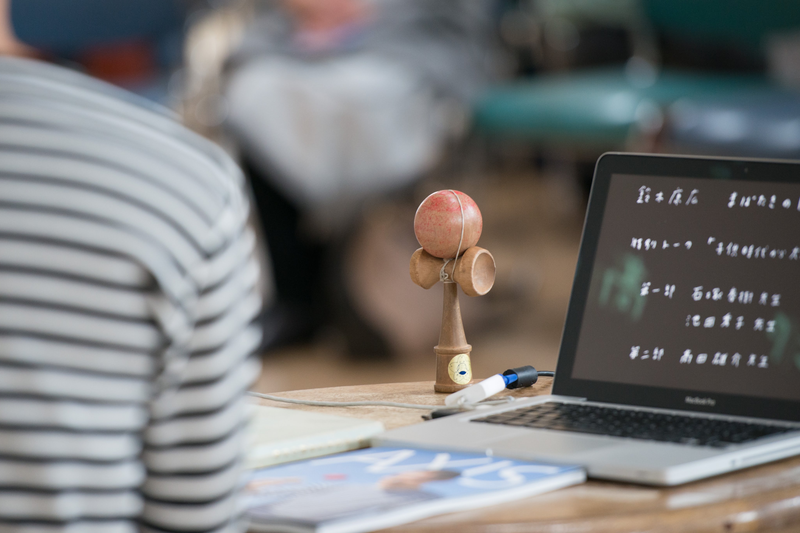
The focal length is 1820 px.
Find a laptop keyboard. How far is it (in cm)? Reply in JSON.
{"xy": [635, 425], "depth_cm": 138.5}
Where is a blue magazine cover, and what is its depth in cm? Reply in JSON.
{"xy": [388, 490], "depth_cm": 127.4}
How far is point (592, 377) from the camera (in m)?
1.473
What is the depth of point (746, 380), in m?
1.405
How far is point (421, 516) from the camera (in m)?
1.236
